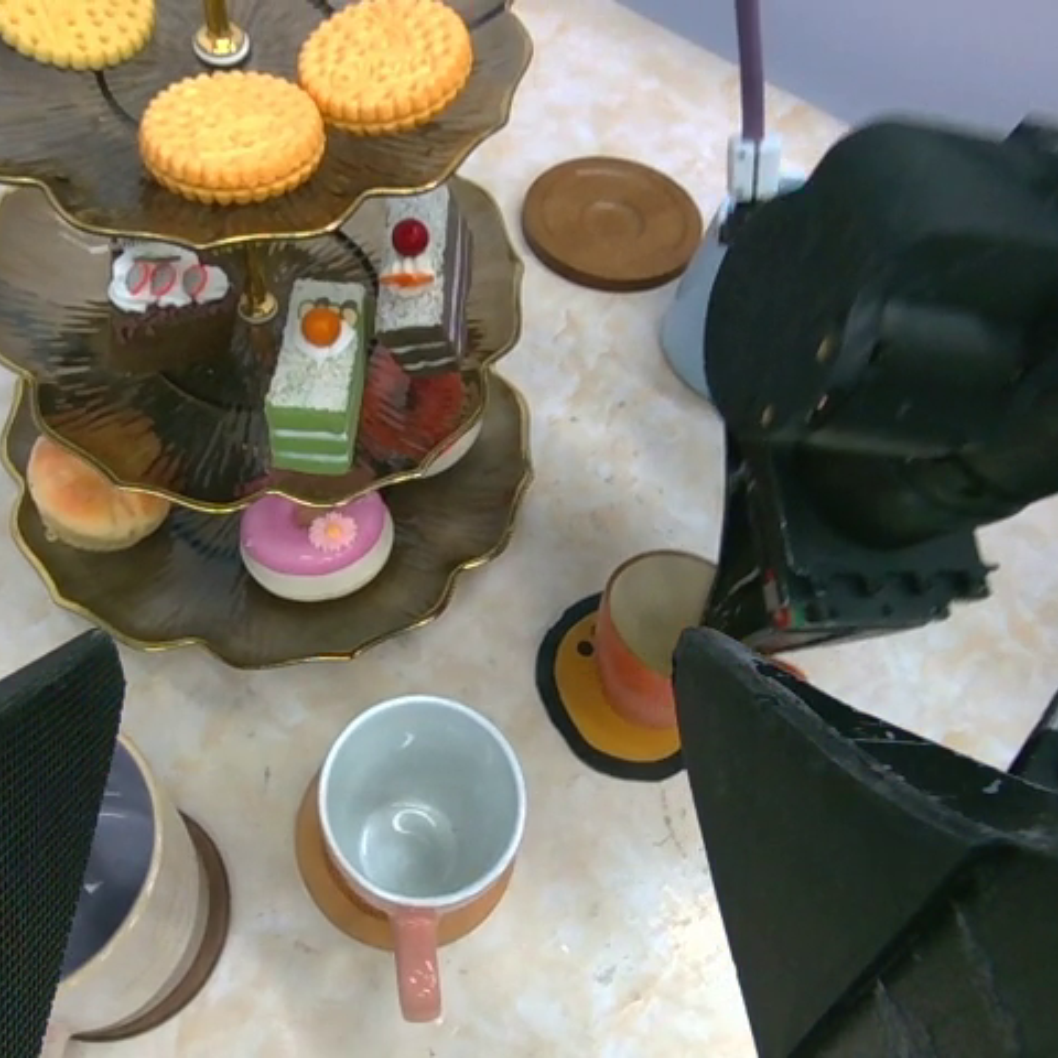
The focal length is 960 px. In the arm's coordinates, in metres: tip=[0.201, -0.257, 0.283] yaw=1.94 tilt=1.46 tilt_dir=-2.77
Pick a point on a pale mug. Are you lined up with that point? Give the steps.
Pale mug: pixel (148, 884)
Spot straight below the gripper: (379, 912)
Error right in the image ≈ -0.065 m
Error up in the image ≈ -0.003 m
Image right, in the arm's axes = (cos(yaw), sin(yaw)) = (cos(1.94), sin(1.94)) = (-0.361, 0.933)
Image up, in the arm's axes = (-sin(yaw), cos(yaw)) = (-0.933, -0.361)
Move = error right × image right + error up × image up = -0.065 × (-0.361, 0.933) + (-0.003) × (-0.933, -0.361) = (0.026, -0.060) m
New position = tip + move = (0.201, -0.257) + (0.026, -0.060) = (0.227, -0.317) m
Distance to move = √(0.026² + (-0.060)²) = 0.065 m
Lined up (within 0.02 m)? 0.065 ≥ 0.02, so no
